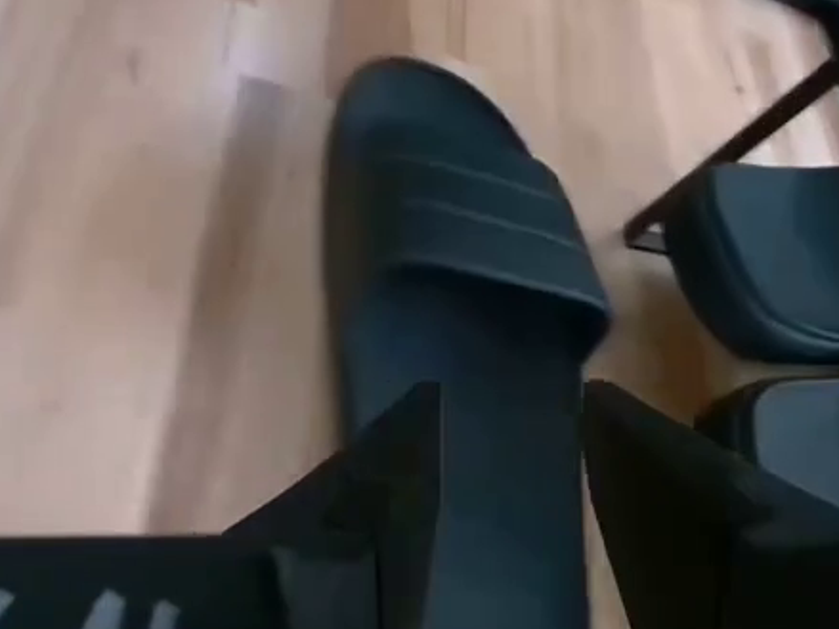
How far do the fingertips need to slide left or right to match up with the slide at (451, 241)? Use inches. 0.5 left
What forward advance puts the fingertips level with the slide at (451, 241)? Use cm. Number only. 8.3
